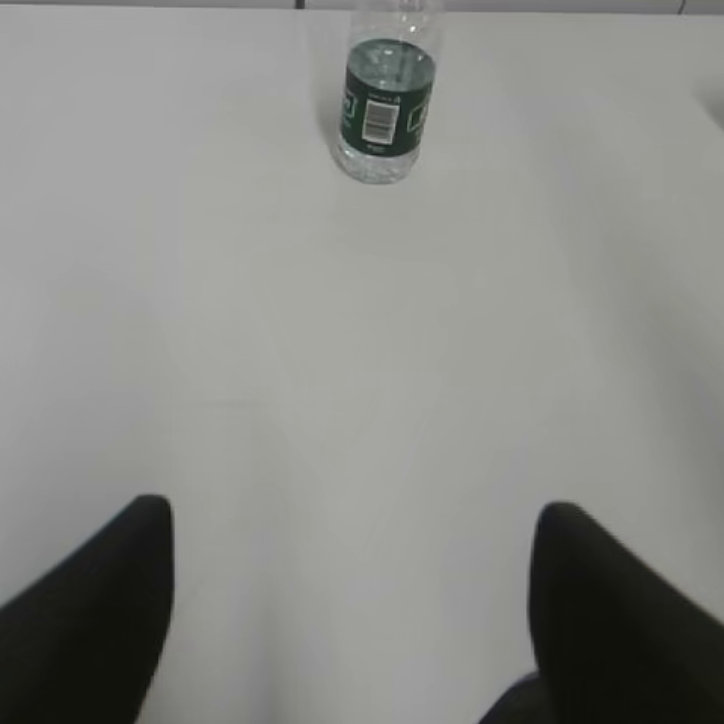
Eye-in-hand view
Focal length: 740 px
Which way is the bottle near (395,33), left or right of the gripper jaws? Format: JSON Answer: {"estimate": "right"}
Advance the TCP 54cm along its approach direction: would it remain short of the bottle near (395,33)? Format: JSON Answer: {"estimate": false}
